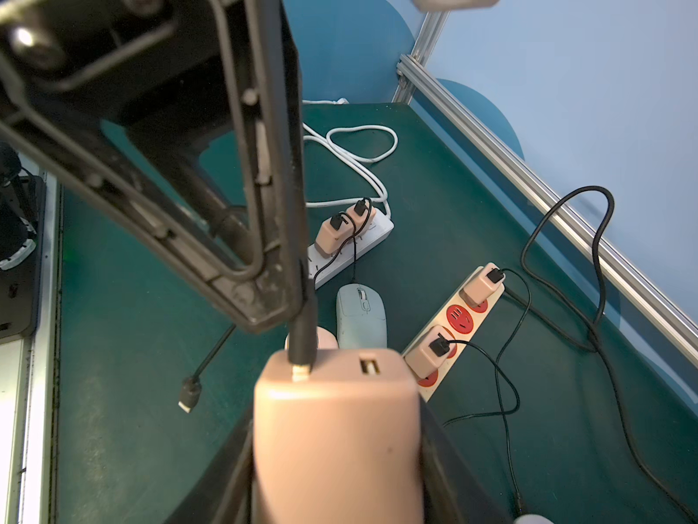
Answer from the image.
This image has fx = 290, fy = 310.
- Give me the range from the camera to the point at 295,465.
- ~7.7 cm
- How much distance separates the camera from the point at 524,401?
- ~40.1 cm
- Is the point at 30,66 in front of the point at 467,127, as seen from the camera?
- yes
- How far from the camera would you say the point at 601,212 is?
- ~52.4 cm
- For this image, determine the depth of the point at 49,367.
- ~25.6 cm
